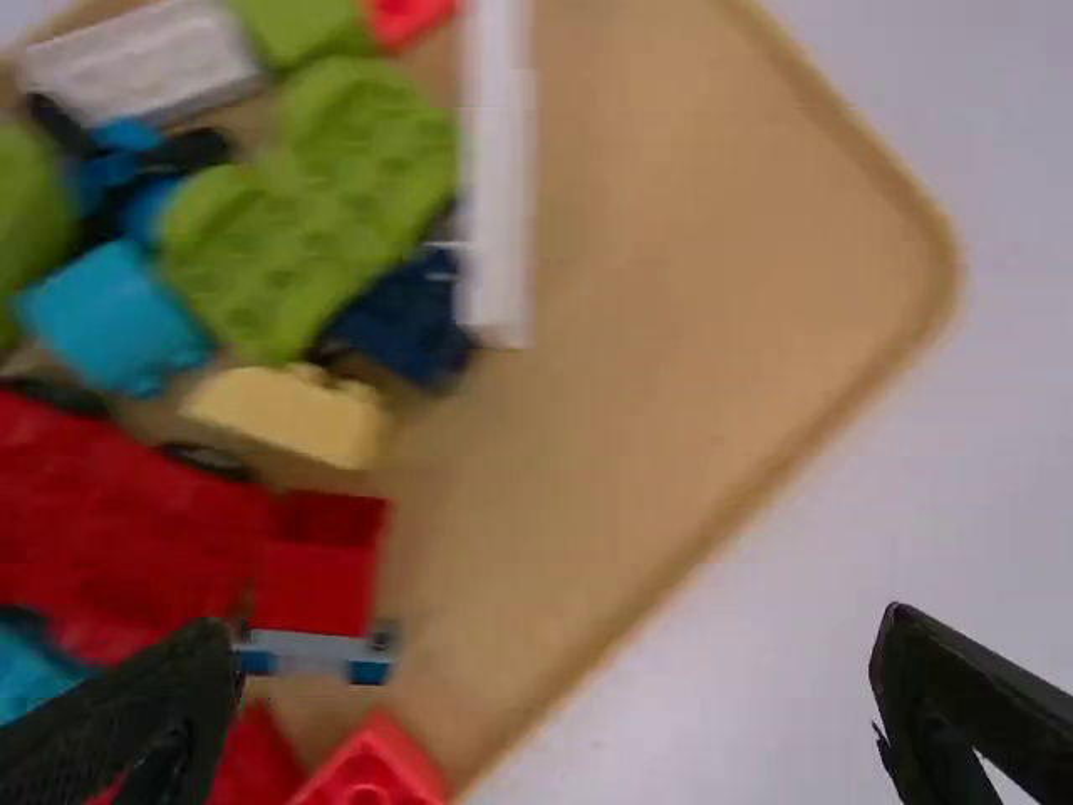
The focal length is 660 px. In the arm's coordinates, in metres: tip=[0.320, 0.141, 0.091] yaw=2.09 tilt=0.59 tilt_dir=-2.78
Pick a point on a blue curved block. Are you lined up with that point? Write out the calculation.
Blue curved block: at (103, 314)
Where the gripper would land: (515, 560)
Gap right in the picture ~ -0.116 m
Gap up in the picture ~ 0.072 m
Picture right, in the arm's axes = (cos(yaw), sin(yaw)) = (cos(2.09), sin(2.09)) = (-0.496, 0.868)
Picture up, in the arm's axes = (-sin(yaw), cos(yaw)) = (-0.868, -0.496)
Move = gap right * picture right + gap up * picture up = -0.116 * (-0.496, 0.868) + 0.072 * (-0.868, -0.496) = (-0.005, -0.136) m
Target = tip + move = (0.320, 0.141) + (-0.005, -0.136) = (0.315, 0.005) m
Length of the move = sqrt((-0.005)**2 + (-0.136)**2) = 0.136 m
Lined up (within 0.02 m)? 0.136 >= 0.02, so no
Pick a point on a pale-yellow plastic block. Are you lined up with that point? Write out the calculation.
Pale-yellow plastic block: at (292, 410)
Where the gripper would land: (515, 560)
Gap right in the picture ~ -0.063 m
Gap up in the picture ~ 0.045 m
Picture right, in the arm's axes = (cos(yaw), sin(yaw)) = (cos(2.09), sin(2.09)) = (-0.496, 0.868)
Picture up, in the arm's axes = (-sin(yaw), cos(yaw)) = (-0.868, -0.496)
Move = gap right * picture right + gap up * picture up = -0.063 * (-0.496, 0.868) + 0.045 * (-0.868, -0.496) = (-0.008, -0.077) m
Target = tip + move = (0.320, 0.141) + (-0.008, -0.077) = (0.312, 0.064) m
Length of the move = sqrt((-0.008)**2 + (-0.077)**2) = 0.077 m
Lined up (within 0.02 m)? 0.077 >= 0.02, so no
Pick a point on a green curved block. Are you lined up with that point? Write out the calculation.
Green curved block: at (36, 208)
Where the gripper would land: (515, 560)
Gap right in the picture ~ -0.130 m
Gap up in the picture ~ 0.097 m
Picture right, in the arm's axes = (cos(yaw), sin(yaw)) = (cos(2.09), sin(2.09)) = (-0.496, 0.868)
Picture up, in the arm's axes = (-sin(yaw), cos(yaw)) = (-0.868, -0.496)
Move = gap right * picture right + gap up * picture up = -0.130 * (-0.496, 0.868) + 0.097 * (-0.868, -0.496) = (-0.020, -0.161) m
Target = tip + move = (0.320, 0.141) + (-0.020, -0.161) = (0.300, -0.020) m
Length of the move = sqrt((-0.020)**2 + (-0.161)**2) = 0.162 m
Lined up (within 0.02 m)? 0.162 >= 0.02, so no
